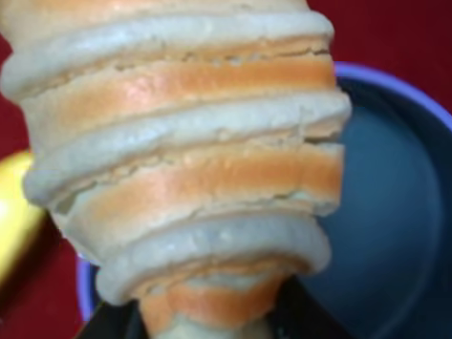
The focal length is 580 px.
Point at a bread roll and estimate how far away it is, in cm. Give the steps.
Location: (167, 74)
Opposite edges: (30, 171), (350, 109)
Size in pixels = √((350 − 30)² + (171 − 109)²) = 326 px
Actual size ≈ 5.2 cm
Depth = focal length × actual size / size in pixels = 580 × 5.2 / 326 = 9.3 cm
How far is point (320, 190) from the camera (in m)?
0.09
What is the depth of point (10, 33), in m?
0.10
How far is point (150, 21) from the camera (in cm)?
8.4
